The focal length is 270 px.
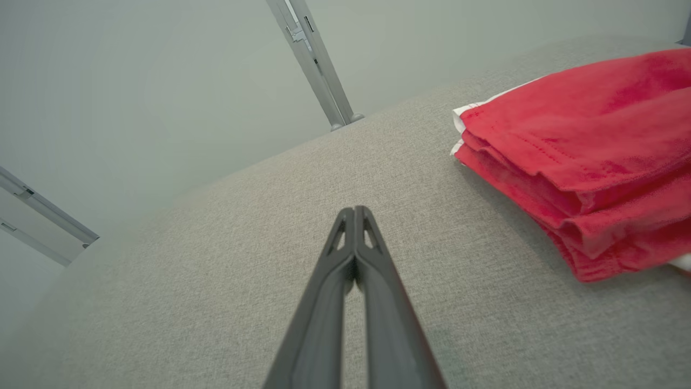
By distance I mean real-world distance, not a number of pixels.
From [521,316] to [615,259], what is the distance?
5.4 cm

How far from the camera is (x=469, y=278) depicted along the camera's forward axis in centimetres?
16.8

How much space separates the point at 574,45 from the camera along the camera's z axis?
1.109ft

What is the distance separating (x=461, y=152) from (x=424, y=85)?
557 mm

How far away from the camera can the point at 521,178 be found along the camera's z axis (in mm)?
149

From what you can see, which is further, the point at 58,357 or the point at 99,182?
the point at 99,182

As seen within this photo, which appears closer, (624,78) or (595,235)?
(595,235)

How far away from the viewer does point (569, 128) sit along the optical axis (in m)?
0.133

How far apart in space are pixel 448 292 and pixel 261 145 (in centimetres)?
69.1

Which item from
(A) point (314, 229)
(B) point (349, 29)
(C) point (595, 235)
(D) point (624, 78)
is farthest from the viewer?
(B) point (349, 29)

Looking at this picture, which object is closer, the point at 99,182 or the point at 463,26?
the point at 463,26

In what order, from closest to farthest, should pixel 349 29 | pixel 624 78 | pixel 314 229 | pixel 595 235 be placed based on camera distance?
pixel 595 235 < pixel 624 78 < pixel 314 229 < pixel 349 29

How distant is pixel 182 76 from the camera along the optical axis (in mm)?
627

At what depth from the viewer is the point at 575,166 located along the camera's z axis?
0.377 feet

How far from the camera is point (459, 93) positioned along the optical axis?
13.42 inches

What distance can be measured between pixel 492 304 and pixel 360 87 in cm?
63.8

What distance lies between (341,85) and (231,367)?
2.114ft

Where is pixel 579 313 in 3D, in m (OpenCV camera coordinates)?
(0.124, 0.062, 0.133)

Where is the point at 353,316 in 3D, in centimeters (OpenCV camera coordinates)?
(0.6, 8.4, 18.1)

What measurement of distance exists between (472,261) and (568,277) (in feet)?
0.169

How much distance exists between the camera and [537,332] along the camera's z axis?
136mm

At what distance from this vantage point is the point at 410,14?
0.591 m

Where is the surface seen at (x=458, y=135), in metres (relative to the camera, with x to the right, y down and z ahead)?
(0.119, -0.061, 0.272)
